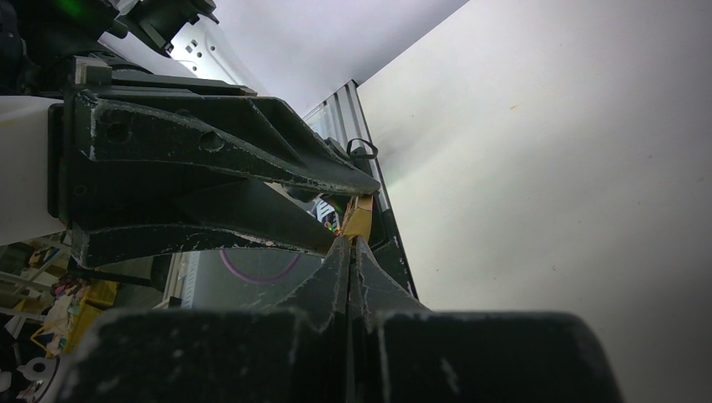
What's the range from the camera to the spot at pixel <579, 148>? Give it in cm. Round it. Around 39 centimetres
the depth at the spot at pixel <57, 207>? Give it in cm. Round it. Around 15 centimetres
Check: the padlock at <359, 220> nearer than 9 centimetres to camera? Nope
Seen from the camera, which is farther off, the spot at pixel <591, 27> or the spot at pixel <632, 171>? The spot at pixel <591, 27>
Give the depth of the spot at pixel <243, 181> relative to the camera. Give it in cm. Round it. Around 20 centimetres
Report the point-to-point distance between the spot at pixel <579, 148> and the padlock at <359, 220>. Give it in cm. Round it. Around 33 centimetres
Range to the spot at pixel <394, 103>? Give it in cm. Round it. Around 63 centimetres
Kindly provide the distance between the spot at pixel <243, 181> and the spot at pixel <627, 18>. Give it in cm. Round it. Around 49 centimetres
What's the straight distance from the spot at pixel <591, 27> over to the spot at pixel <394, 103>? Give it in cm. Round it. Around 29 centimetres
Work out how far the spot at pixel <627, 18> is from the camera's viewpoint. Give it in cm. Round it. Around 42 centimetres
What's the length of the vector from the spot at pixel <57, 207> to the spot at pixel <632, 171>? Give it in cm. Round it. Around 44 centimetres
